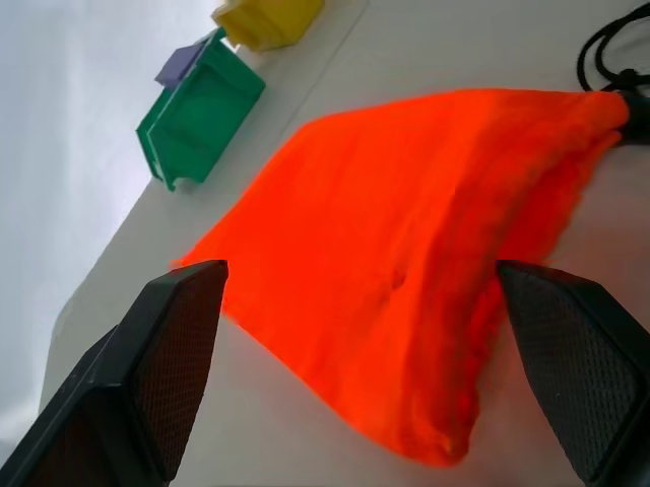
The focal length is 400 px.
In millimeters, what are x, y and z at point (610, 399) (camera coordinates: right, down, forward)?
(44, 24, 61)

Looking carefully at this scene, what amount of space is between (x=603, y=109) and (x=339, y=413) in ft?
0.40

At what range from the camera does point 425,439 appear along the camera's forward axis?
91mm

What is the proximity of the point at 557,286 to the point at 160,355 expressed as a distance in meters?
0.07

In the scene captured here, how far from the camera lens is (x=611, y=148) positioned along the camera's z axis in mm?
133

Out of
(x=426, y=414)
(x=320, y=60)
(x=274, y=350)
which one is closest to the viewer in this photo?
(x=426, y=414)

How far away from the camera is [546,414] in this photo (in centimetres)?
8.0

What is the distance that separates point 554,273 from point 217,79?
1.449ft

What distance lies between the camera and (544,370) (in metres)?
0.08

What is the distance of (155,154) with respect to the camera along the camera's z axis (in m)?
0.44

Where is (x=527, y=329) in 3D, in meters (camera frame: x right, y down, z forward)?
(0.044, 0.018, 0.087)

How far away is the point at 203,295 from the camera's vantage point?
84 mm

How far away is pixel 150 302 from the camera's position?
0.227 ft

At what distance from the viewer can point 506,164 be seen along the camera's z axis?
0.375 ft

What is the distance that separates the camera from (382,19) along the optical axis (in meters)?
0.33

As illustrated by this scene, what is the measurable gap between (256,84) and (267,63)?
6.6 centimetres

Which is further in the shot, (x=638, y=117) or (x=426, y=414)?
(x=638, y=117)

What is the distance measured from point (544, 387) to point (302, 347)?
95 millimetres

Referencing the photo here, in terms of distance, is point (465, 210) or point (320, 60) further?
point (320, 60)

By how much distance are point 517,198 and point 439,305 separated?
3.8 cm

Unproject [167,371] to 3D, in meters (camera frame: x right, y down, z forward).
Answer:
(-0.026, 0.021, 0.066)

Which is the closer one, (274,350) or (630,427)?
(630,427)

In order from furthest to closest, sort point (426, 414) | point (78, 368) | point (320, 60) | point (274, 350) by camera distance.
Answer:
point (320, 60), point (274, 350), point (426, 414), point (78, 368)
